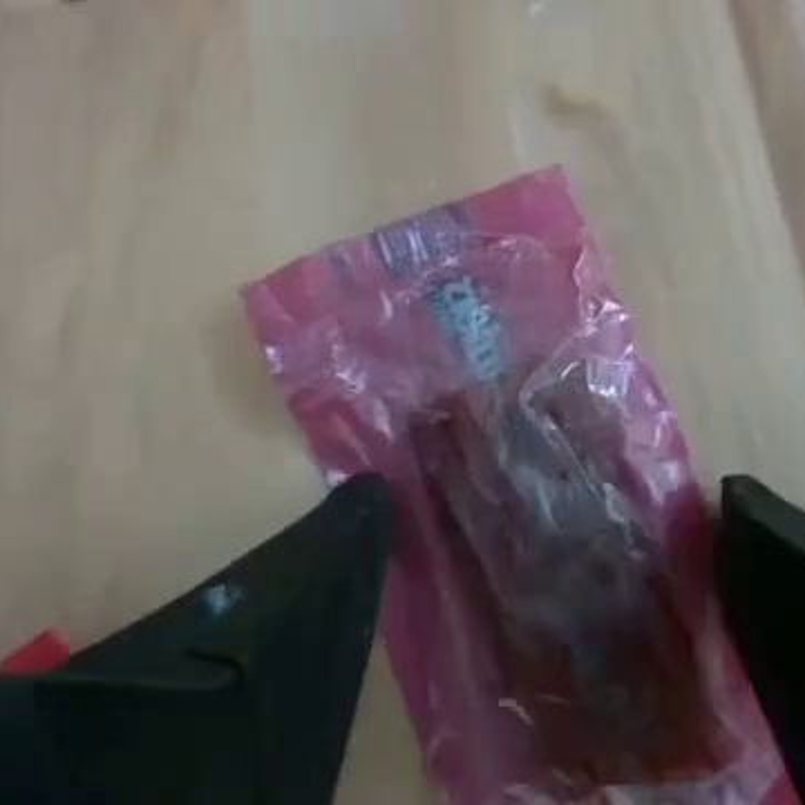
Operator: Compute the lateral displacement of the pink packet at [522, 537] from the center of the fingertips. Measure in cm.
Robot: left: 0.7
